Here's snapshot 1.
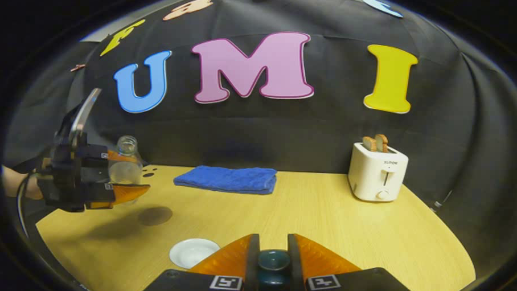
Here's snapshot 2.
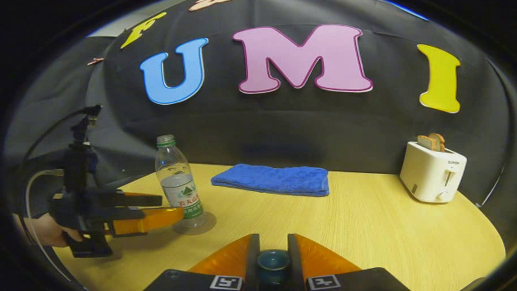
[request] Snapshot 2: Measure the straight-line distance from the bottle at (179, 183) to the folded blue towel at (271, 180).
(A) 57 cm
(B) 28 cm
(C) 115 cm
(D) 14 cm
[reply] (B) 28 cm
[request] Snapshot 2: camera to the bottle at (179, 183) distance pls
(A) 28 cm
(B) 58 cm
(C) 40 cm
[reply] (A) 28 cm
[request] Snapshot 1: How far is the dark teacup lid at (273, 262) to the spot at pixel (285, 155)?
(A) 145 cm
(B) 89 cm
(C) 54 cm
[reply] (C) 54 cm
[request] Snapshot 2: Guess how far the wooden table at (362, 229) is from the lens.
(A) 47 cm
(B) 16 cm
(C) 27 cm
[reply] (C) 27 cm
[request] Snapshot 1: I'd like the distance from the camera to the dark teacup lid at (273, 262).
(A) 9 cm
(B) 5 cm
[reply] (A) 9 cm
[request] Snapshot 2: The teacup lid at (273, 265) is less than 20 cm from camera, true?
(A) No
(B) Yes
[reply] (B) Yes
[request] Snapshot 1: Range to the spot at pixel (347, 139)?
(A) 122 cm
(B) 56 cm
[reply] (B) 56 cm
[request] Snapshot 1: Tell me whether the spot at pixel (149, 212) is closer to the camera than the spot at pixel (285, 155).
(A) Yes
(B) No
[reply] (A) Yes
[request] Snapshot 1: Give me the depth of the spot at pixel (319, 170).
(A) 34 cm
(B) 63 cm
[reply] (B) 63 cm
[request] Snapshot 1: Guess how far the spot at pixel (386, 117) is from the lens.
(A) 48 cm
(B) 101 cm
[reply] (A) 48 cm
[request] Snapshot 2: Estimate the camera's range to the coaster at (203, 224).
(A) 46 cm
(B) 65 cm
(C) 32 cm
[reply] (C) 32 cm
